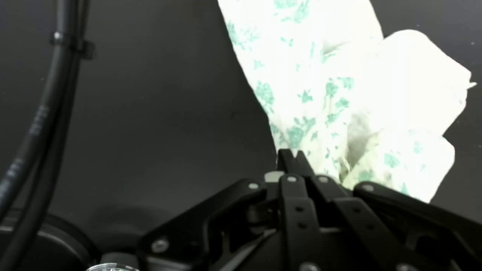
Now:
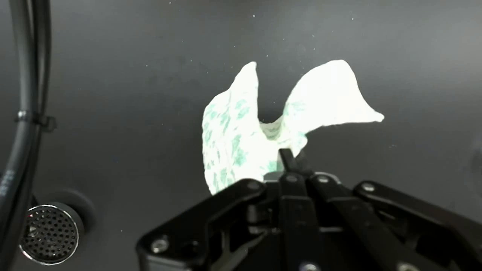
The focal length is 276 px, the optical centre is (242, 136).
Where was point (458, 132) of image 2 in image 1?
out of view
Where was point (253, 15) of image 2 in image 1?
out of view
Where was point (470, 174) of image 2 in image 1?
out of view
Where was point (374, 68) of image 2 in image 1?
out of view
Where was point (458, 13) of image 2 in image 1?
out of view
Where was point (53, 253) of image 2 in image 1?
out of view
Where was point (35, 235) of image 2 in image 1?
out of view
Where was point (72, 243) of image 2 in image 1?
out of view
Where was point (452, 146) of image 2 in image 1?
out of view
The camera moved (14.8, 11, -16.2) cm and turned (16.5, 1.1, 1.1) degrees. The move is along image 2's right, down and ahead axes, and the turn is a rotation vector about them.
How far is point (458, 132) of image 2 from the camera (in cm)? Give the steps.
In image 1: out of view, so can't triangulate
Estimated depth ≈ 43.1 cm
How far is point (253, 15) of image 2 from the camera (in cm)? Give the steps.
In image 1: out of view, so can't triangulate
Estimated depth ≈ 40.0 cm
